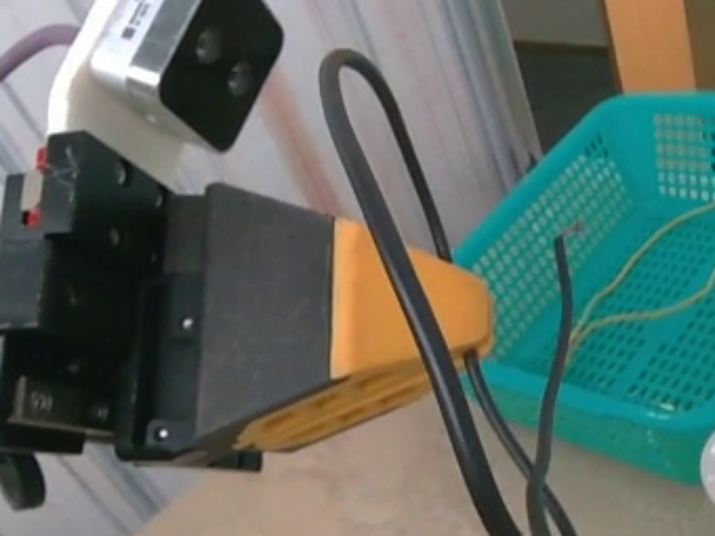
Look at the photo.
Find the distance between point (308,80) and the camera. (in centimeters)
77.9 cm

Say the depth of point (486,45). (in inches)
34.8 in

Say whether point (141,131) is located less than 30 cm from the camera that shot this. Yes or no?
yes

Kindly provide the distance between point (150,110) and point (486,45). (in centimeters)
72.2 cm

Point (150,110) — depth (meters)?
0.216 m

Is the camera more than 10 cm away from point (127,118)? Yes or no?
yes

